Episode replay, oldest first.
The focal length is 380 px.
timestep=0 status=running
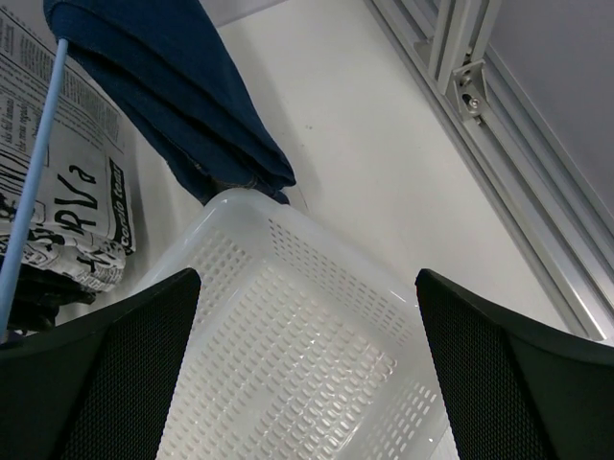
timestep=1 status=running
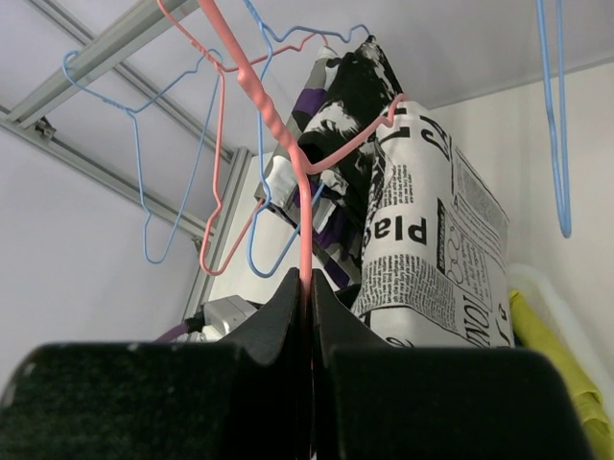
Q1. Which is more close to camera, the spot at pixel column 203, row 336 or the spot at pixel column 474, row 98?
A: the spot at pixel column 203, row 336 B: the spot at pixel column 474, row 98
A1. A

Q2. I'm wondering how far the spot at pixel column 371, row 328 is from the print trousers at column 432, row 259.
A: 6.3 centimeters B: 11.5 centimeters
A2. A

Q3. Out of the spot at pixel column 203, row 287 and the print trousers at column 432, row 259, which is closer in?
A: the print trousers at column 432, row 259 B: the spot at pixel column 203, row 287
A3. A

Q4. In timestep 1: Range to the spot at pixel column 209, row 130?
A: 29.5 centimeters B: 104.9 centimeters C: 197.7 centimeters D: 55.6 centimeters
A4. B

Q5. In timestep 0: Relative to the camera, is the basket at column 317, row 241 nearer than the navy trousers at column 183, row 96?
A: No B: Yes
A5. A

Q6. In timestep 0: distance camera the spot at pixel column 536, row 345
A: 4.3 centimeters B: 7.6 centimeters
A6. B

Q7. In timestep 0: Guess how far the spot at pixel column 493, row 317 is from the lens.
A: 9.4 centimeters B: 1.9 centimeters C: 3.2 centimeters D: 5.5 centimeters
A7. A

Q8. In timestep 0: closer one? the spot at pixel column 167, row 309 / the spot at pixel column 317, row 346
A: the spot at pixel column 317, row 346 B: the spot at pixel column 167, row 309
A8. B

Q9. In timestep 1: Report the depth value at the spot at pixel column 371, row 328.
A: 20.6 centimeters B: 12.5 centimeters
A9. A

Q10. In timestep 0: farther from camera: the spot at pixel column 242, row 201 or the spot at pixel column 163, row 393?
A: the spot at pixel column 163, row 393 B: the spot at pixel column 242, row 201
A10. B

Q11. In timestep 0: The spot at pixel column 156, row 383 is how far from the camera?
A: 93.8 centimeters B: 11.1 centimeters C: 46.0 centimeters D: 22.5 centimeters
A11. B

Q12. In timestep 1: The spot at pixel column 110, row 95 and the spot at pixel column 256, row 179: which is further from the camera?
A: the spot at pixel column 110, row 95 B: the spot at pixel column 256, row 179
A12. B

